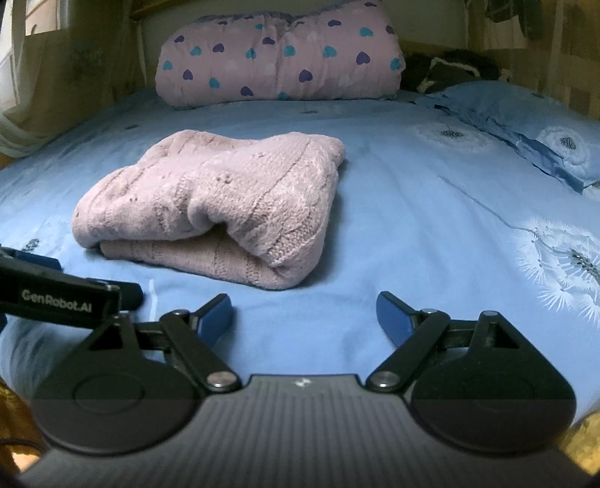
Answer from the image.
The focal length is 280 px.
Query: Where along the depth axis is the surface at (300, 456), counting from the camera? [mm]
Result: about 36 mm
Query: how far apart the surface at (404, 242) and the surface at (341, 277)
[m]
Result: about 0.063 m
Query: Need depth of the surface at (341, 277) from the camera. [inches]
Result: about 6.9 in
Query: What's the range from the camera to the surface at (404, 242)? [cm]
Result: about 20.3 cm
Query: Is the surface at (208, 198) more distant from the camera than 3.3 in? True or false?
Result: true
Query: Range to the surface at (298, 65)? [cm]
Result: about 68.0 cm
